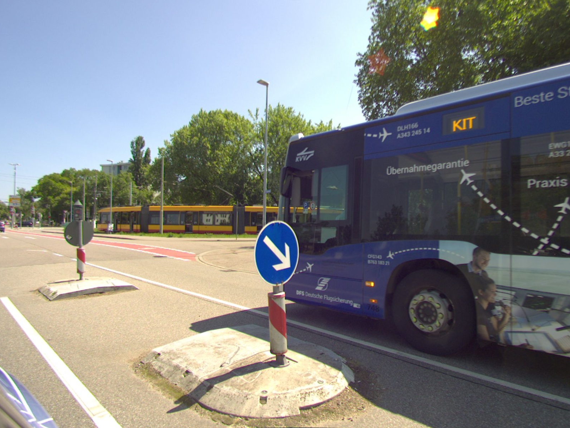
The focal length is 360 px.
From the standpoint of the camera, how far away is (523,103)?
11.3 ft

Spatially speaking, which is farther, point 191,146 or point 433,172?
point 191,146

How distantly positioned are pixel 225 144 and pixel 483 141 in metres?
53.7

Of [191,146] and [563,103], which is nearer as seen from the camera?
[563,103]

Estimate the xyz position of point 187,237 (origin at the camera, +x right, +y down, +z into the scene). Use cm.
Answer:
(-946, 223, 3503)

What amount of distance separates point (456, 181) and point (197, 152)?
169 ft

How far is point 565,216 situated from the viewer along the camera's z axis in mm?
3100

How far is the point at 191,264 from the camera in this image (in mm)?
14034

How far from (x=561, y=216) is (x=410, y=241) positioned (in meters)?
1.54

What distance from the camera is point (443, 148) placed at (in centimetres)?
402

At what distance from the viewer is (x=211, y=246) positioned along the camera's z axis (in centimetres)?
2431

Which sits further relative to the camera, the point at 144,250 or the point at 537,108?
the point at 144,250

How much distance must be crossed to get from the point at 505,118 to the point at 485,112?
0.22m

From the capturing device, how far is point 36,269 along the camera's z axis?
1159cm

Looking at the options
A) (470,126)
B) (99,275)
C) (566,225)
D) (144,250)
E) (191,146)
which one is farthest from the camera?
(191,146)

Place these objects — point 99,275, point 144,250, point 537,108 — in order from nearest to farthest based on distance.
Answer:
point 537,108 < point 99,275 < point 144,250

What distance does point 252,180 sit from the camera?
63.0m

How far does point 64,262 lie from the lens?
13108 mm

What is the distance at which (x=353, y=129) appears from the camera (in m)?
4.88

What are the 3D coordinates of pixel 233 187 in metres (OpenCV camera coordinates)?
(-7.44, -3.70, 52.15)

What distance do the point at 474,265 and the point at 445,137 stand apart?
4.60ft

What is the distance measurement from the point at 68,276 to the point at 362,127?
362 inches

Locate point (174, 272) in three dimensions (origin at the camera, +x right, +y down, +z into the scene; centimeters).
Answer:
(-346, 177, 1123)
